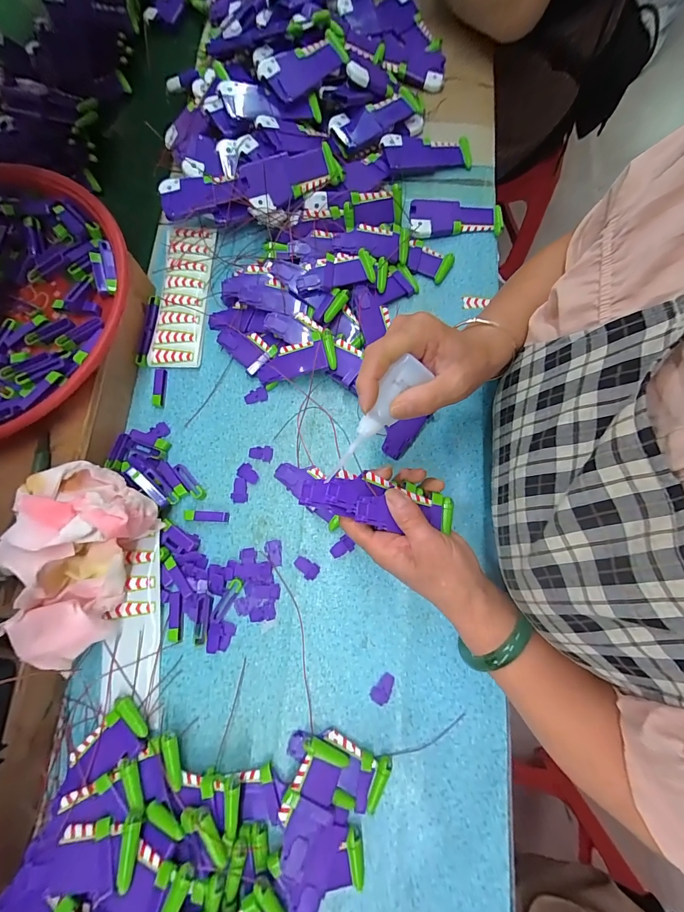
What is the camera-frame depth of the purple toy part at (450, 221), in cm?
46.9
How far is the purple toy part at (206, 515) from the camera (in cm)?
38.8
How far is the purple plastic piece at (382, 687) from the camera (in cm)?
35.0
